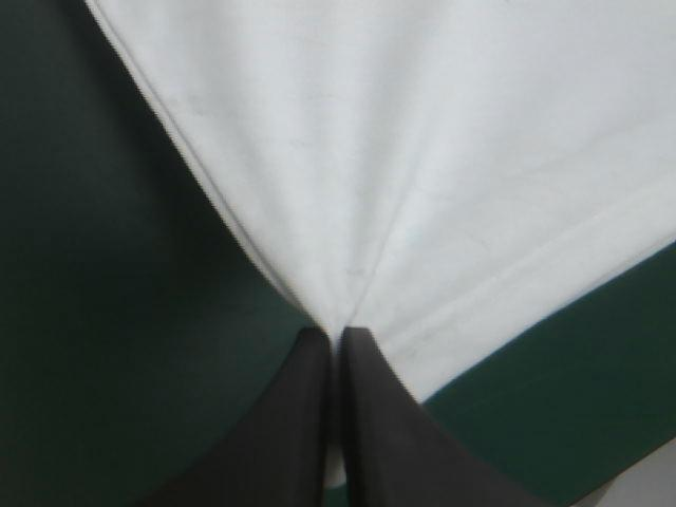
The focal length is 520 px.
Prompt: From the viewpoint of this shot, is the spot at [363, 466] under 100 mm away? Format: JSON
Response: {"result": true}

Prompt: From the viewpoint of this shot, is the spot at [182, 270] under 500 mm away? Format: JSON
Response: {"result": true}

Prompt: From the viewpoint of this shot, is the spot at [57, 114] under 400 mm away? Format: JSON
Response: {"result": true}

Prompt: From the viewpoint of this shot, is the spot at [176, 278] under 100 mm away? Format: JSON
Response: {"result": false}

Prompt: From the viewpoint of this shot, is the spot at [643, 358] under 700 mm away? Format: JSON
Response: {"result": true}

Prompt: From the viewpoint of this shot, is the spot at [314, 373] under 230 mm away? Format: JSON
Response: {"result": true}

